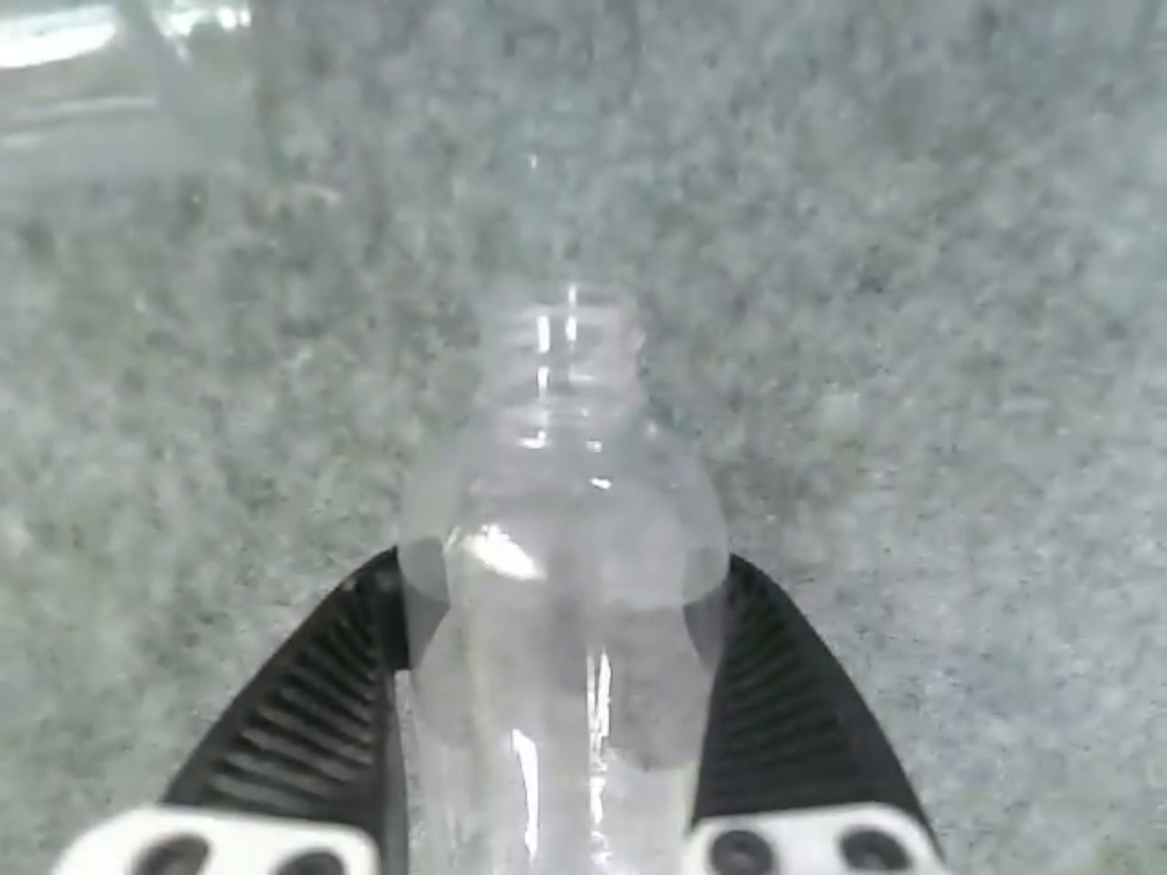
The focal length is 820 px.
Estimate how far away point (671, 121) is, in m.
0.119
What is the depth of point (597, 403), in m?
0.122
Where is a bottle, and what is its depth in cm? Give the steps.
Location: (566, 555)
Opposite edges: (405, 578), (722, 578)
Apparent size = 722 − 405 = 317 px
True size ≈ 4.7 cm
Distance from the camera = focal length × true size / apparent size = 820 × 4.7 / 317 = 12.2 cm
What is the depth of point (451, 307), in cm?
12.4
